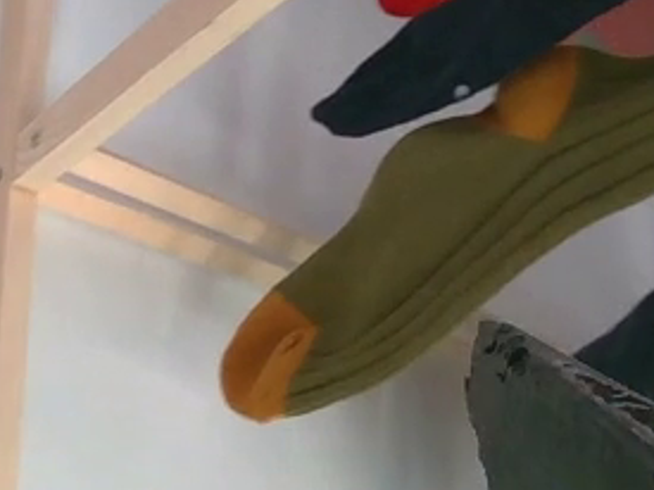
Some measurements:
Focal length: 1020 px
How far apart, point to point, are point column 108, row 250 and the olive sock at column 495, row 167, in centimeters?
17.6cm.

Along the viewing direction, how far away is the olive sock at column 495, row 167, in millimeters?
351mm.

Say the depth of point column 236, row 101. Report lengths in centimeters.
54.5cm.

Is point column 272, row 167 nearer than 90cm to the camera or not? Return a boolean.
True

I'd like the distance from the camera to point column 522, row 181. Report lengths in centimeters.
34.4cm.

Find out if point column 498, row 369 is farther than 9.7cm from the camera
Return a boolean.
True

